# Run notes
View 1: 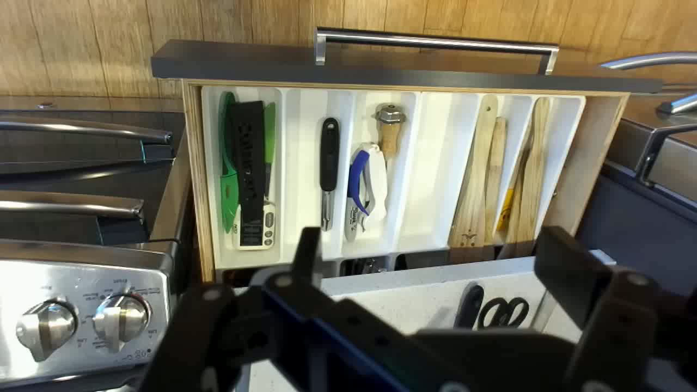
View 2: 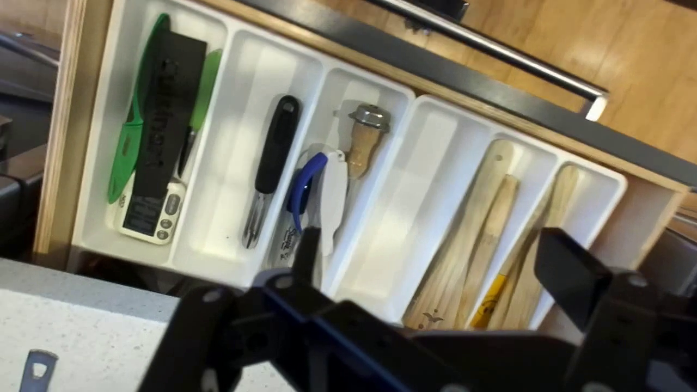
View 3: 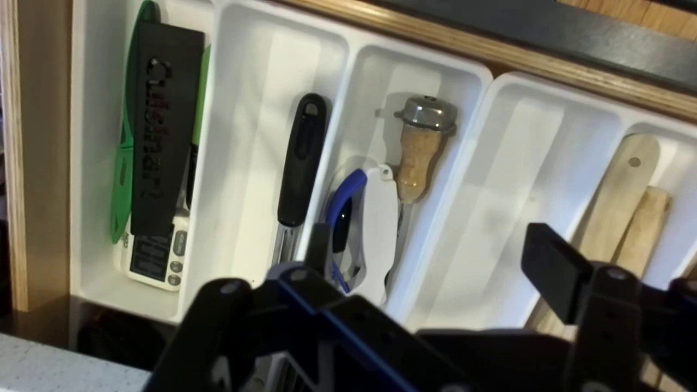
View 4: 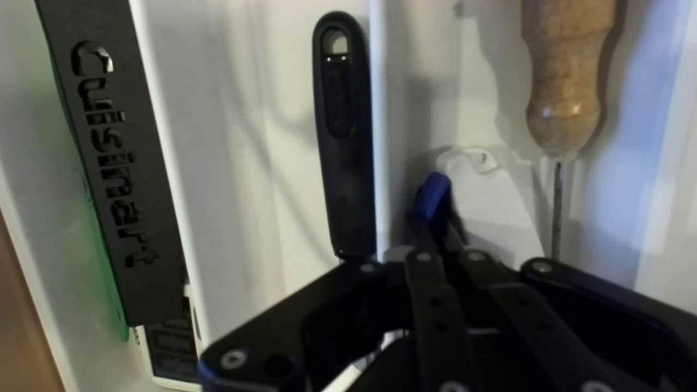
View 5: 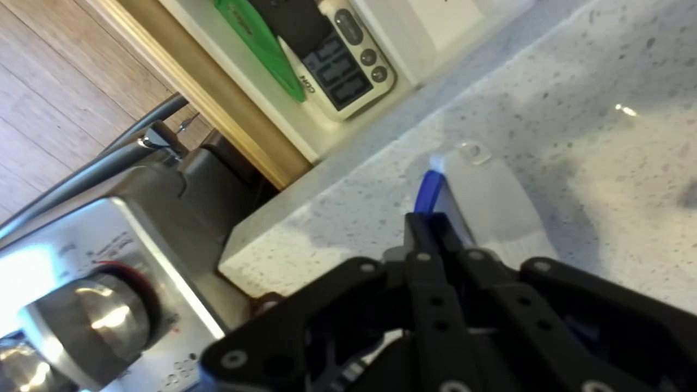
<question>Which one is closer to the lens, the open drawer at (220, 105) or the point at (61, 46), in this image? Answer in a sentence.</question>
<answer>Between the open drawer at (220, 105) and the point at (61, 46), the one closer to the camera is the open drawer at (220, 105).</answer>
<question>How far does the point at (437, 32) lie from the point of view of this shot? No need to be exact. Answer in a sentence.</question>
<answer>The point at (437, 32) is at a depth of 308 mm.</answer>
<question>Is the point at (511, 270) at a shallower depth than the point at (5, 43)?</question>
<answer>yep</answer>
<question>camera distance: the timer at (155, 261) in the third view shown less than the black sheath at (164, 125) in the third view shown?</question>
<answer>nope</answer>
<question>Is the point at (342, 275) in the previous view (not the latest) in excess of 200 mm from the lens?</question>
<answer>nope</answer>
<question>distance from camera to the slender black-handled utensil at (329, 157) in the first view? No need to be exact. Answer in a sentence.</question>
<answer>Measured from the camera, the slender black-handled utensil at (329, 157) in the first view is 592 mm away.</answer>
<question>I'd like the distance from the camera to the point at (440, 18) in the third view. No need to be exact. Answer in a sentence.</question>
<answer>Judging by eye, the point at (440, 18) in the third view is 216 mm from the camera.</answer>
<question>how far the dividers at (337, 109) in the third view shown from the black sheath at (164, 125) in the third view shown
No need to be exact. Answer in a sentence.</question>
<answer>Measured in 3D, the distance from the dividers at (337, 109) in the third view shown to the black sheath at (164, 125) in the third view shown is 147 mm.</answer>
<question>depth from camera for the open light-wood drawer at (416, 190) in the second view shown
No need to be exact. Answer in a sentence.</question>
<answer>In camera coordinates, the open light-wood drawer at (416, 190) in the second view shown has a depth of 510 mm.</answer>
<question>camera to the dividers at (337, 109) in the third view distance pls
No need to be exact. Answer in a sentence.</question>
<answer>Relative to the camera, the dividers at (337, 109) in the third view sits at a depth of 286 mm.</answer>
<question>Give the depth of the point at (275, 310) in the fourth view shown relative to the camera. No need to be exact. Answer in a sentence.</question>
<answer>Judging by eye, the point at (275, 310) in the fourth view shown is 101 mm from the camera.</answer>
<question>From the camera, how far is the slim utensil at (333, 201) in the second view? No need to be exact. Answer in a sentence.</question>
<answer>Seen from the camera, the slim utensil at (333, 201) in the second view lies at a depth of 476 mm.</answer>
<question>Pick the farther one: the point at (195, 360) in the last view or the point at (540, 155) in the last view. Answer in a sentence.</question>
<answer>Measured from the camera, the farther of the point at (195, 360) in the last view and the point at (540, 155) in the last view is the point at (195, 360) in the last view.</answer>
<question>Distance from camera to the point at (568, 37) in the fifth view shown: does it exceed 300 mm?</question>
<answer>nope</answer>
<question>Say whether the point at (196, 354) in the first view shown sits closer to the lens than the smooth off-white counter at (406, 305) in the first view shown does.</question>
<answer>yep</answer>
